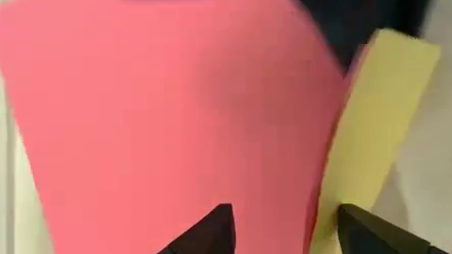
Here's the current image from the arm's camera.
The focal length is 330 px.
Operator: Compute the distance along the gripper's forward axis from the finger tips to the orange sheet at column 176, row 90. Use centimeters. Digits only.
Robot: 10.0
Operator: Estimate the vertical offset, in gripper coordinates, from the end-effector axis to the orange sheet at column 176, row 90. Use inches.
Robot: 1.1 up
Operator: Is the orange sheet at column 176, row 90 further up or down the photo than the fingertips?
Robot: up
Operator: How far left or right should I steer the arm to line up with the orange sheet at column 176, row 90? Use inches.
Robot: 2.4 to the left
